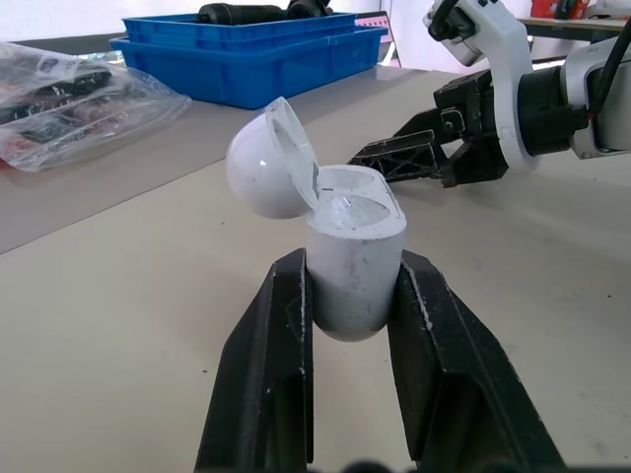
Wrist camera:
Camera-to-earbud case at (x=352, y=251) range?
71 millimeters
distance camera point (x=419, y=207)
238 millimeters
distance from camera to point (x=583, y=260)?
196 millimeters
